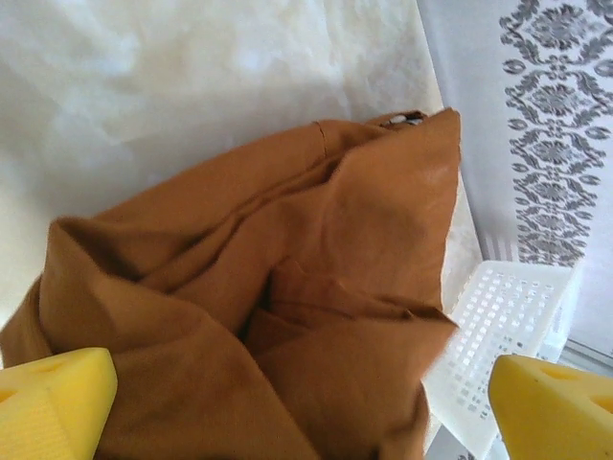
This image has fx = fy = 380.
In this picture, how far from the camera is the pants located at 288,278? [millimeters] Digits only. 156
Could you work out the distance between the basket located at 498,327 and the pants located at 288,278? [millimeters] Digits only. 361
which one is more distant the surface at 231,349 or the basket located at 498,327 basket located at 498,327
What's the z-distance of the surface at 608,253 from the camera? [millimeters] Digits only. 398
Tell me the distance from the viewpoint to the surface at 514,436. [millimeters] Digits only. 85
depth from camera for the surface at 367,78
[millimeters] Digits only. 226
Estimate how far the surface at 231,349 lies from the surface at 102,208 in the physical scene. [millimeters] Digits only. 80
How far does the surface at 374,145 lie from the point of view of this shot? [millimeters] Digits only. 179
